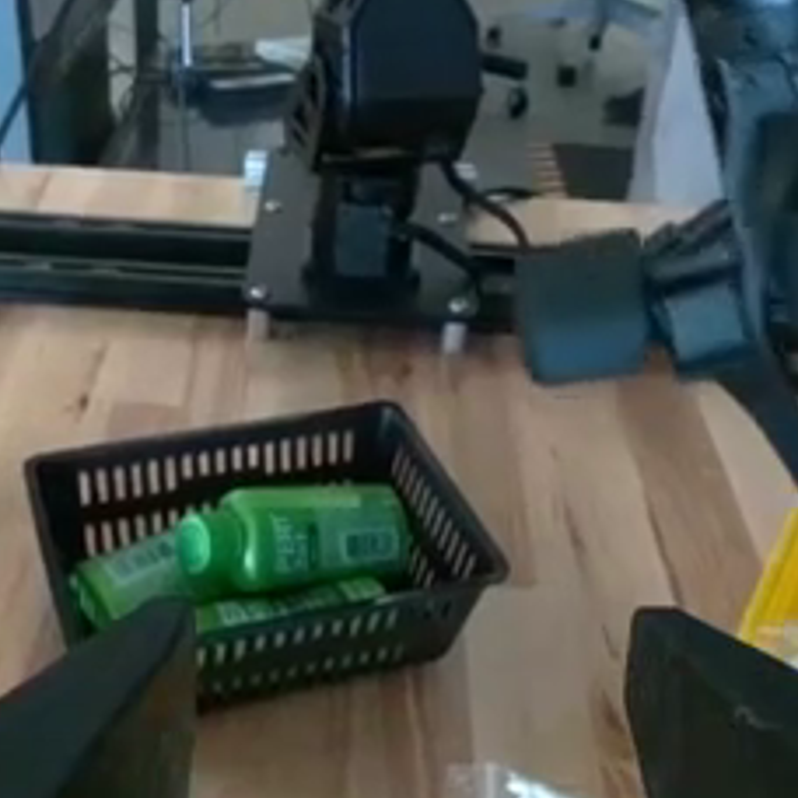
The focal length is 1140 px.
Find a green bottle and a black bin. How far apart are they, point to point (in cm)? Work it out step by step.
Green bottle: pixel (288, 537), depth ≈ 41.8 cm
Black bin: pixel (117, 495), depth ≈ 44.8 cm
Difference across the image ≈ 7.0 cm
Depth difference = 44.8 - 41.8 = 3.0 cm
Straight-line distance = √(difference across the image² + depth difference²) = √(7.0² + 3.0²) = 7.6 cm
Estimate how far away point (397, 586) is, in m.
0.458
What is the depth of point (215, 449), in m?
0.454
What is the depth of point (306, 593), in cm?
42.8
